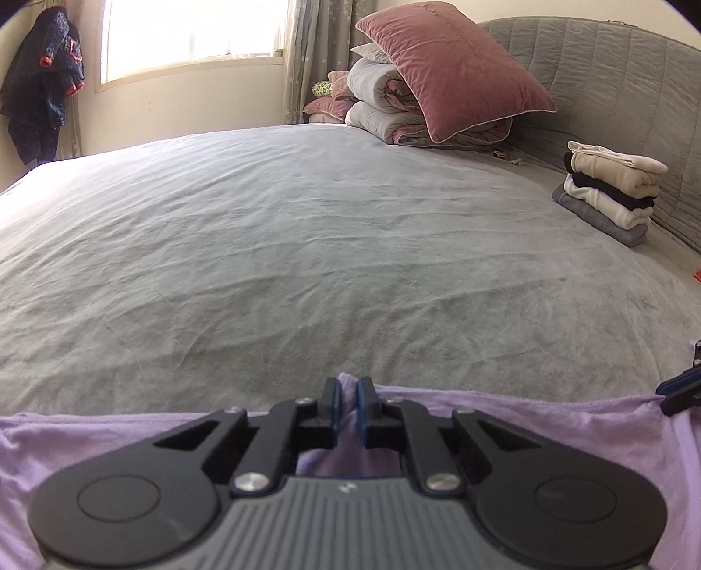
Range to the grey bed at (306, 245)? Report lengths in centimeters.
29.0
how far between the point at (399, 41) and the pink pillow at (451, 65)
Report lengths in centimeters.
20.7
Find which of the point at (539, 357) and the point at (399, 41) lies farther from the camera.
point at (399, 41)
